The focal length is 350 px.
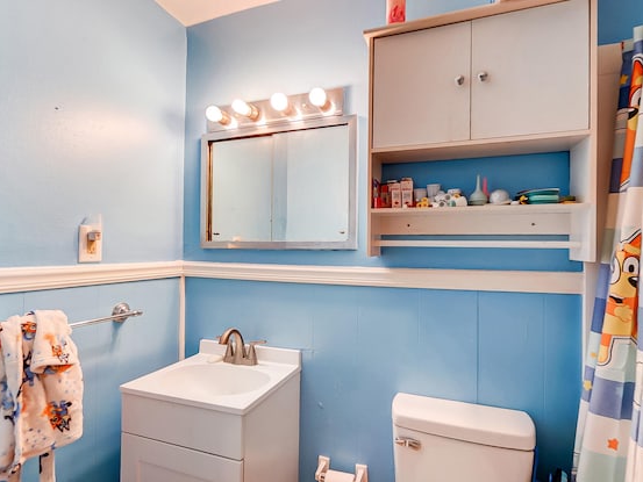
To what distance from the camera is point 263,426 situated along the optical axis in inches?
48.0

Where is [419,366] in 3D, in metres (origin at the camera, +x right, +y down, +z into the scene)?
(0.37, 0.47, 1.34)

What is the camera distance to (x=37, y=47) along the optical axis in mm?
1118

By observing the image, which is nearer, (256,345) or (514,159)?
(514,159)

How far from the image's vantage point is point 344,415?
4.72 feet

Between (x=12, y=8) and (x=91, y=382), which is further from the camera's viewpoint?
(x=91, y=382)

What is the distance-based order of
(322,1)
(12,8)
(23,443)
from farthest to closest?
(322,1) > (12,8) > (23,443)

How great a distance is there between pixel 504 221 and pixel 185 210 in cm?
140

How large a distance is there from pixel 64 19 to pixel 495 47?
143 centimetres

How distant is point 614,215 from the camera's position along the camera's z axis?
106 centimetres

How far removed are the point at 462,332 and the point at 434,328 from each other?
0.10m

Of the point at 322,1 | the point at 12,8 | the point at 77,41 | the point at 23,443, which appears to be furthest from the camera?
the point at 322,1

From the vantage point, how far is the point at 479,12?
1.10 meters

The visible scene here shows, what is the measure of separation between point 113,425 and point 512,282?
5.21 feet

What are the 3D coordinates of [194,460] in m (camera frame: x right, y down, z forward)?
(-0.41, 0.71, 1.14)

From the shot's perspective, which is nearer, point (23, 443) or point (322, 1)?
point (23, 443)

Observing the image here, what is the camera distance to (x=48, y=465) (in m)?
0.95

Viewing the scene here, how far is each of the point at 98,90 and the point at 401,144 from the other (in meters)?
1.15

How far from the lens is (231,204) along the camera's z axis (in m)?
1.66

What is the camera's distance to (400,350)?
1.37 m

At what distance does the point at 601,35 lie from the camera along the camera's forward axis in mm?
1174

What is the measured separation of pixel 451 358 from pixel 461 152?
0.74 meters

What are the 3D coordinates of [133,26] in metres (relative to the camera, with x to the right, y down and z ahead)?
(-0.79, -0.90, 1.47)
